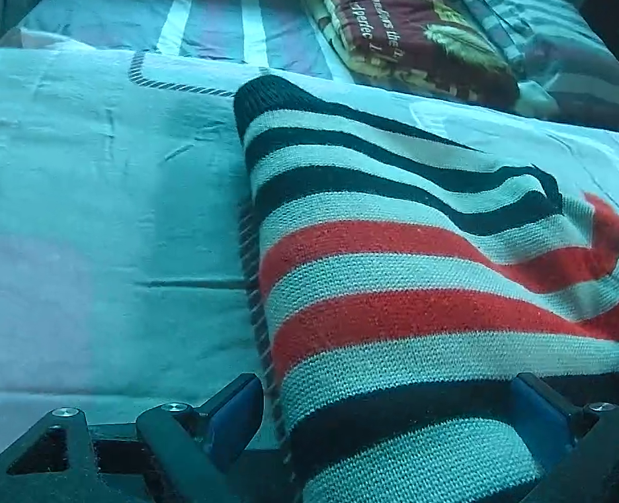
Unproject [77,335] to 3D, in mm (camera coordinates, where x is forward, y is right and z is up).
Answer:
(178, -93, -32)

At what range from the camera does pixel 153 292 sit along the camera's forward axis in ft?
0.663

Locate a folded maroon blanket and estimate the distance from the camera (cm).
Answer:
(407, 38), 109.9 cm

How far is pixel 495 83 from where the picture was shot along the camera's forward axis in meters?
1.182

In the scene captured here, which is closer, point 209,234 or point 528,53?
point 209,234

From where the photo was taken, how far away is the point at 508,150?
1.241 feet

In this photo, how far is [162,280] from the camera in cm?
20.7

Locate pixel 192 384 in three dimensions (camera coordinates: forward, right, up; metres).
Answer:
(0.177, -0.045, -0.049)

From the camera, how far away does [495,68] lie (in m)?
1.173

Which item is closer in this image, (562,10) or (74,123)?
(74,123)

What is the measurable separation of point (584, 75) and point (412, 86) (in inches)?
21.56

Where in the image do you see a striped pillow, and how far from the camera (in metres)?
[553, 51], 1.194 metres

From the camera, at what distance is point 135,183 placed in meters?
0.244

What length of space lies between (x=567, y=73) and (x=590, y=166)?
99.9cm

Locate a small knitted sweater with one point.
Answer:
(421,284)

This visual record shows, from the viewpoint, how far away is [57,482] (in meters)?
0.070

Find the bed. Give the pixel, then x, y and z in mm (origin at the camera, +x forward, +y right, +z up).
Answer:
(24, 218), at (210, -140, 17)

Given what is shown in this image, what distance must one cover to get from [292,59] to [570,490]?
1.133 metres

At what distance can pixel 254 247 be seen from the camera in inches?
9.15

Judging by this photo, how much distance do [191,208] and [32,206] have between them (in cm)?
8.4

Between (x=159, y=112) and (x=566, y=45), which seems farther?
(x=566, y=45)
